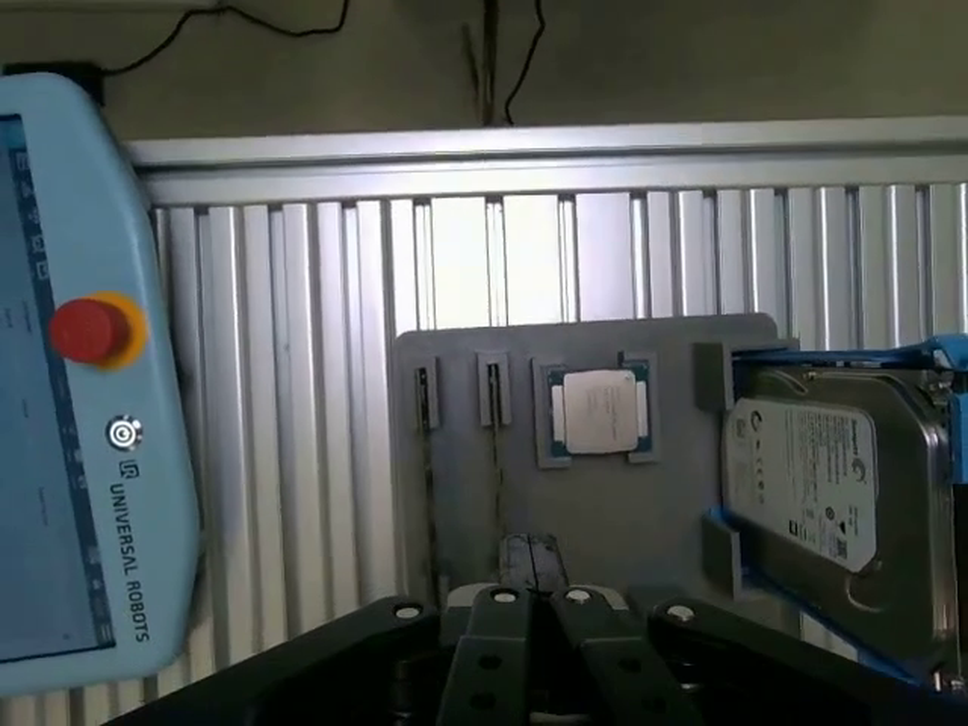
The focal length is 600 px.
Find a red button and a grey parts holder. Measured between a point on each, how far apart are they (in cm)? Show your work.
Red button: at (88, 328), depth ≈ 26.2 cm
Grey parts holder: at (475, 480), depth ≈ 31.9 cm
Offset across the image ≈ 18.8 cm
Depth offset = 31.9 - 26.2 = 5.7 cm
Distance = sqrt(offset across the image^2 + depth offset^2) = sqrt(18.8^2 + 5.7^2) = 19.6 cm
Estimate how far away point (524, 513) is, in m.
0.32
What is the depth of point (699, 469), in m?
0.32
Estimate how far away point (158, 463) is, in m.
0.29
